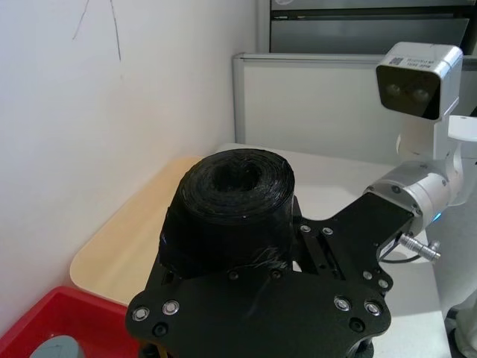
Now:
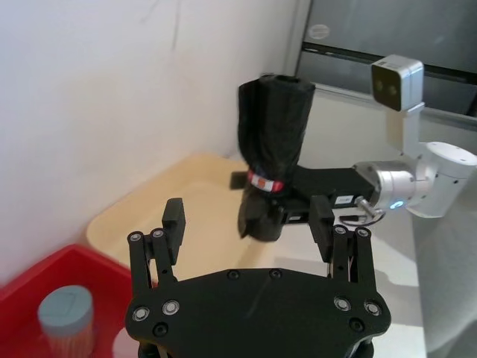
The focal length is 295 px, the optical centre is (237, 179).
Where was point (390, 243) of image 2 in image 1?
hidden
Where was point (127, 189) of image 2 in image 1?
[106, 215]
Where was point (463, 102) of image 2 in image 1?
[455, 39]
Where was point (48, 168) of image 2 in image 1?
[2, 222]
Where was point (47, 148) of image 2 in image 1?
out of view
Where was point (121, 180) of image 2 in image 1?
[96, 208]
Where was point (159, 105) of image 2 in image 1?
[118, 121]
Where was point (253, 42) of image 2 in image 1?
[214, 25]
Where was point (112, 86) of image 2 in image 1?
[55, 117]
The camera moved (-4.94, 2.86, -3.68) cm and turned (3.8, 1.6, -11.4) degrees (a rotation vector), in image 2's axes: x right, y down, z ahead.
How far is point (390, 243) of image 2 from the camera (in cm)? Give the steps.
Match in image 1: hidden, so can't triangulate
Depth ≈ 75.4 cm
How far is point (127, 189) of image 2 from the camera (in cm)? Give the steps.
Match in image 1: (106, 215)
Lens distortion: small
Corrected for the turn = (106, 215) rotated by (-3.8, -1.6, 11.4) degrees = (88, 207)
Parallax in x = 88 − 127 = -39 px
Pixels from centre = 88 − 237 = -149 px
Depth = (focal length × move right − pixels from centre × move ahead) / parallax = (295 × (-4.94) − (-149) × (-3.68)) / (-39) = (-1457.3 − 548.32) / (-39) = -2005.62 / (-39) = 51.4 cm
